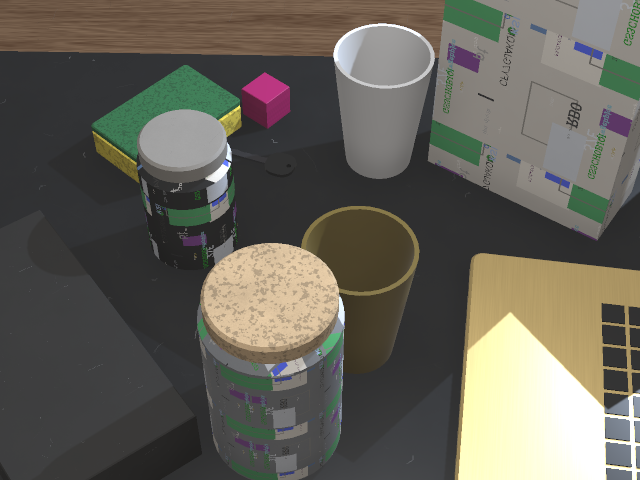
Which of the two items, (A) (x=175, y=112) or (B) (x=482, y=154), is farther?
(B) (x=482, y=154)

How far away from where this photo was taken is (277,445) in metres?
0.65

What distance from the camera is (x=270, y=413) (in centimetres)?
62.3

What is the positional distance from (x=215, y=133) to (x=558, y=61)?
240 millimetres

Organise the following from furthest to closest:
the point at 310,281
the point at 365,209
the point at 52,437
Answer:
1. the point at 365,209
2. the point at 52,437
3. the point at 310,281

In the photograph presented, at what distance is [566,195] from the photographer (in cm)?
81.5

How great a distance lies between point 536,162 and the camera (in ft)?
2.66

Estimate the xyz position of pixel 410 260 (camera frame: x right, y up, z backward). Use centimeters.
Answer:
(5.8, -1.3, -69.9)

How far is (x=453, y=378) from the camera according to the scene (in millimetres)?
746

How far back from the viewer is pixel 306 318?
0.60 metres

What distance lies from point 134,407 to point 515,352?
0.26m

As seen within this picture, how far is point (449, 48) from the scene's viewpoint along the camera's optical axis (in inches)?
31.13

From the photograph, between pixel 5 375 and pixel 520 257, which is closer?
pixel 5 375

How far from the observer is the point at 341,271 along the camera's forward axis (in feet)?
2.45

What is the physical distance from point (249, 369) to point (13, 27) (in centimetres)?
190.1

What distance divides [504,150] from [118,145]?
30.0 cm

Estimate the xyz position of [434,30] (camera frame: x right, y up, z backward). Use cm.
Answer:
(24.4, 44.7, -231.2)
